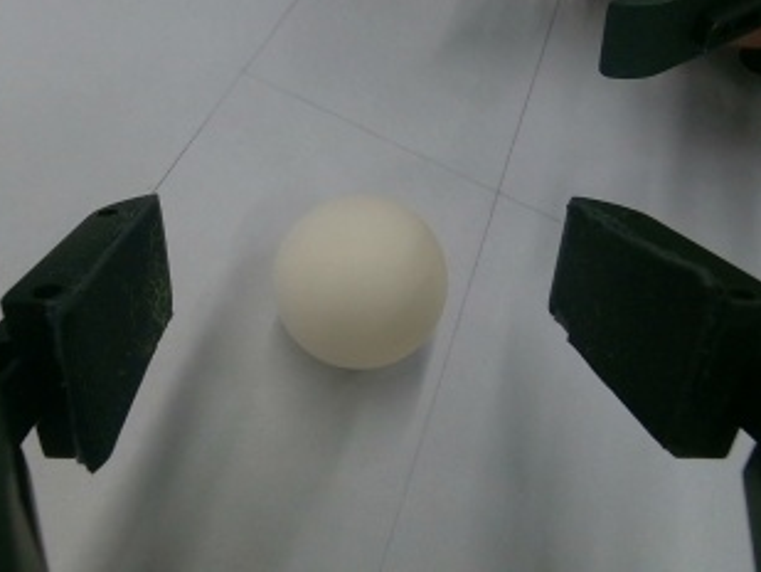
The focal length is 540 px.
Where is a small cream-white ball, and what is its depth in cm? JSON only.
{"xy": [360, 282], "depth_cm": 10.8}
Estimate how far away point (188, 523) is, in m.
0.113
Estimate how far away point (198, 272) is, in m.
0.140
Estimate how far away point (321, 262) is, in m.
0.109
